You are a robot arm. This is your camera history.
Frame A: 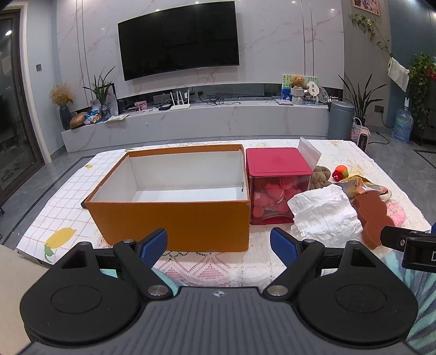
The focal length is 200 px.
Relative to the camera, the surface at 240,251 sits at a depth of 0.38m.
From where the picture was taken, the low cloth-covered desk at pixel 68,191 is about 0.59m away.
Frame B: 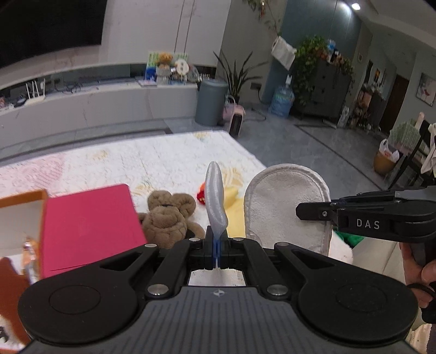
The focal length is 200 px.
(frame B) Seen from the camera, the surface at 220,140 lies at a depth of 0.63m.
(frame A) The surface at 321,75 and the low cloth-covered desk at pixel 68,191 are 2.29m apart.
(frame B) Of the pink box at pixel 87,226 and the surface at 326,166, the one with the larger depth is the surface at 326,166.
